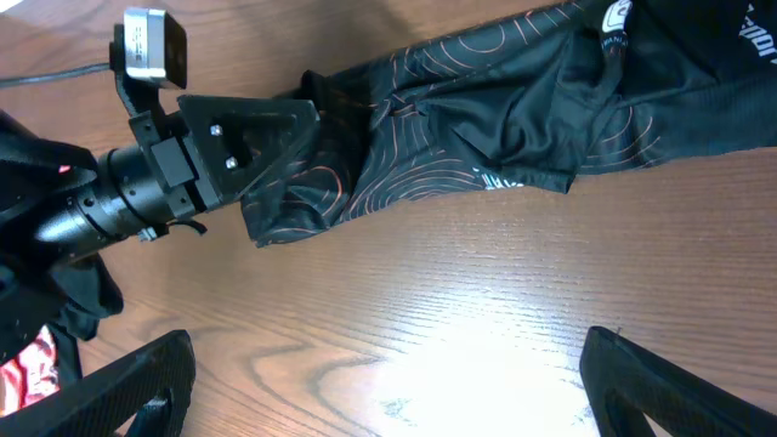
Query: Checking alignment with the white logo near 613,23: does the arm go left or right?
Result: right
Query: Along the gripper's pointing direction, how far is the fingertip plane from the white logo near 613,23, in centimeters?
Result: 20.8
